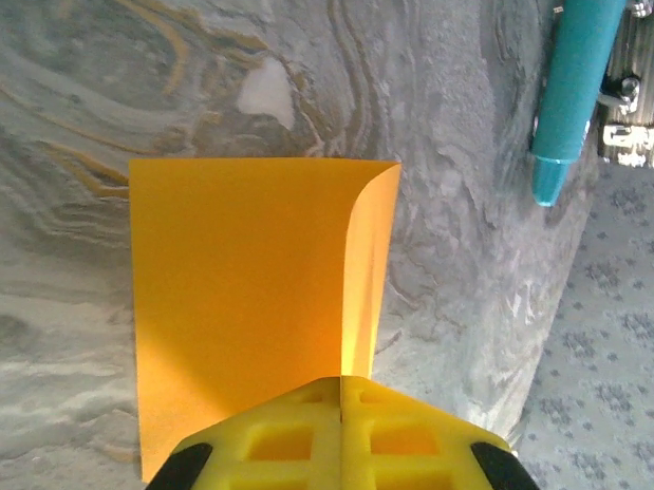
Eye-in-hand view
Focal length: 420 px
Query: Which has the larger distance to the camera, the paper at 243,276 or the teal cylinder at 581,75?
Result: The teal cylinder
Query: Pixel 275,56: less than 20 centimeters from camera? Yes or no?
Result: Yes
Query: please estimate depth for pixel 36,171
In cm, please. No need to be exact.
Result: Around 8 centimeters
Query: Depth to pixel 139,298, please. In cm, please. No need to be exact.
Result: Around 11 centimeters
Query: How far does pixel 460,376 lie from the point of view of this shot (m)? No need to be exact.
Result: Around 0.33 meters
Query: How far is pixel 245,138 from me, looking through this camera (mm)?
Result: Around 119 millimeters
